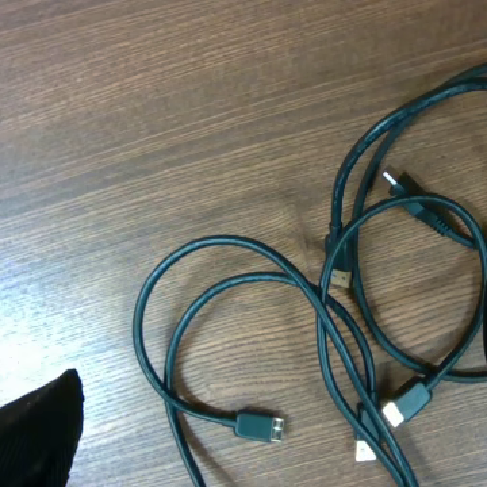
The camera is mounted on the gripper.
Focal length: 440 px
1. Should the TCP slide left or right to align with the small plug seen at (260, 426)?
left
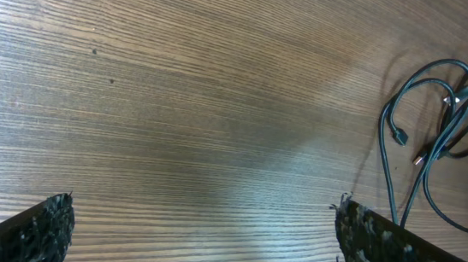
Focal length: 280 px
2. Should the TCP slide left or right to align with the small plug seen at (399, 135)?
right
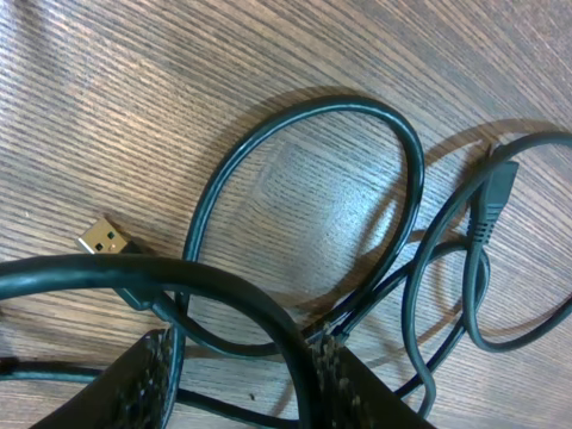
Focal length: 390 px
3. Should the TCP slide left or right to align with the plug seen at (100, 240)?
left
